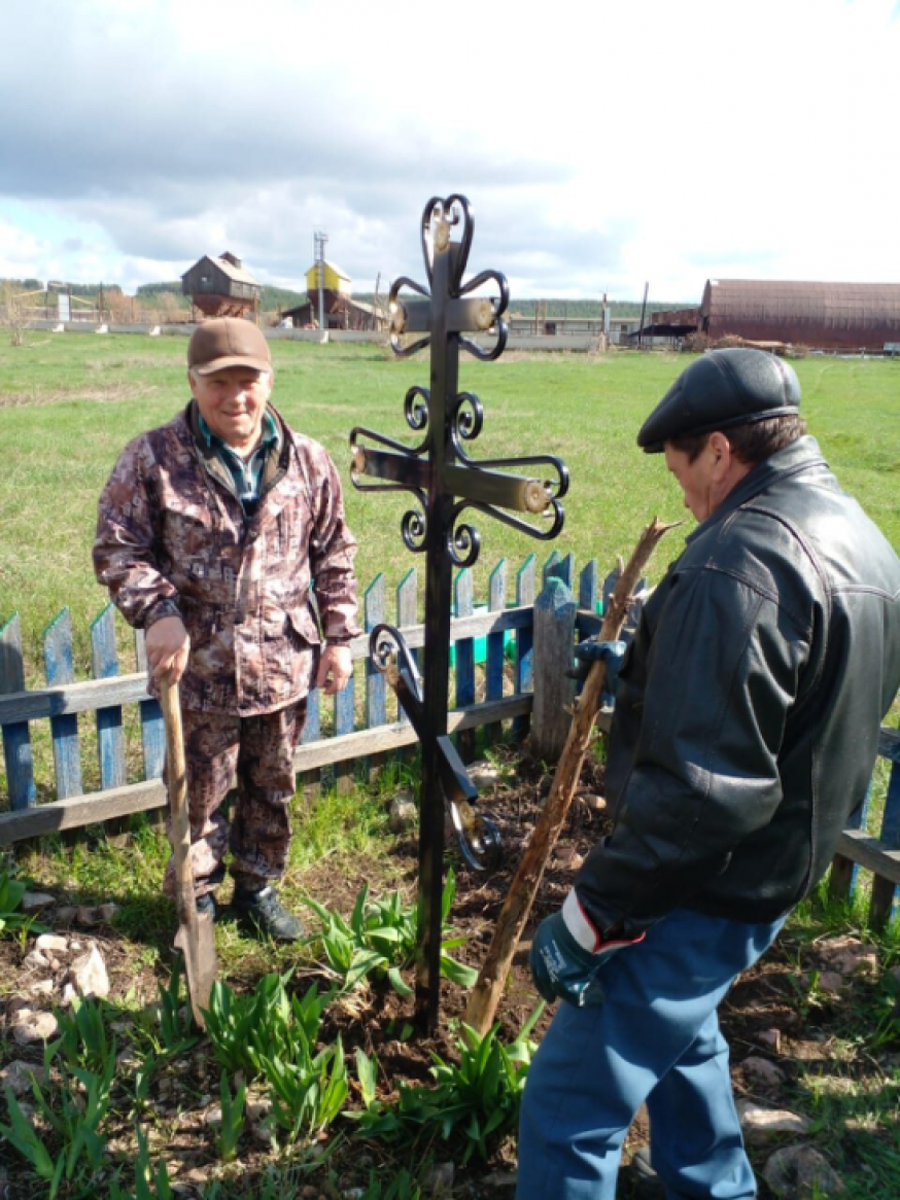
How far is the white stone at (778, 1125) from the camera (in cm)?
248.8
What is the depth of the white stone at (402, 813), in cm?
397.3
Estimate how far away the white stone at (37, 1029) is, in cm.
269.5
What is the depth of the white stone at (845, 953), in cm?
307.2
